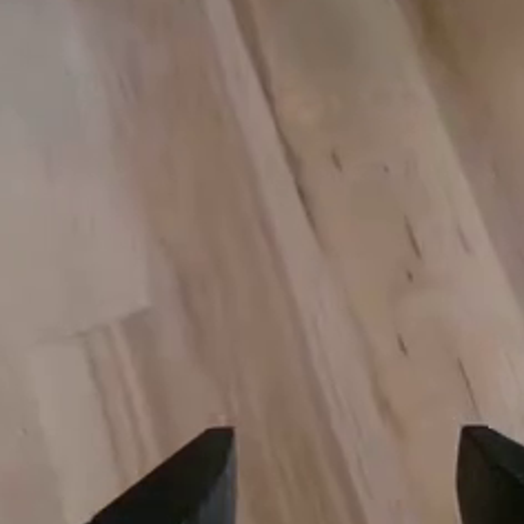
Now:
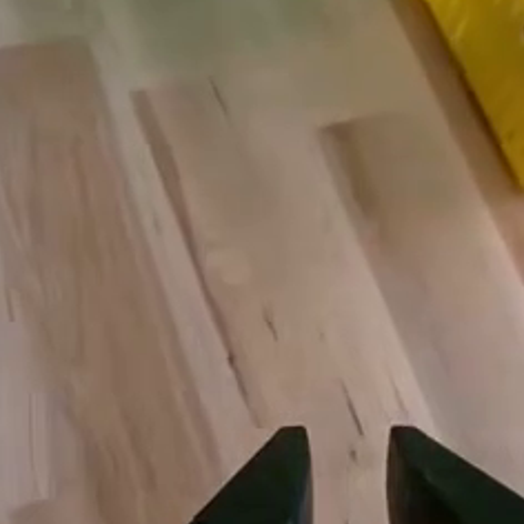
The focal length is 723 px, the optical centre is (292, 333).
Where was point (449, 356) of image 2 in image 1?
[513, 182]
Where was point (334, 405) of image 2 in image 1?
[393, 230]
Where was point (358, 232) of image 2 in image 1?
[426, 67]
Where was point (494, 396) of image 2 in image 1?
out of view
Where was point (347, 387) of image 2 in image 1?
[408, 214]
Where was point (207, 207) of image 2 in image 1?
[282, 55]
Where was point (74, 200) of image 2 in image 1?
[166, 59]
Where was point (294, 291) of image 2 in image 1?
[360, 128]
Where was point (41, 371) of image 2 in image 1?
[142, 206]
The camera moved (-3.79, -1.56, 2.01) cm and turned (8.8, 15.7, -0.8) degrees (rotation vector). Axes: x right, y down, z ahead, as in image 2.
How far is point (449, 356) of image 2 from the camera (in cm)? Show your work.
Same point in image 1: (513, 182)
Lens distortion: small
Without the rotation = (513, 182) rotated by (-8.8, -15.7, 0.8) degrees = (307, 301)
Parallax in x = 307 - 449 = -142 px
Pixels from centre = 307 - 292 = 15 px
Depth = (focal length · move right - pixels from centre · move ahead) / parallax = (723 · (-3.79) - 15 · 2.01) / (-142) = (-2740.17 - 30.15) / (-142) = -2770.32 / (-142) = 19.5 cm
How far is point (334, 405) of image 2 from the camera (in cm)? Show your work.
Same point in image 1: (393, 230)
Lens distortion: small
Without the rotation = (393, 230) rotated by (-8.8, -15.7, 0.8) degrees = (194, 342)
Parallax in x = 194 - 334 = -140 px
Pixels from centre = 194 - 292 = -98 px
Depth = (focal length · move right - pixels from centre · move ahead) / parallax = (723 · (-3.79) - (-98) · 2.01) / (-140) = (-2740.17 - (-196.98)) / (-140) = -2543.19 / (-140) = 18.2 cm
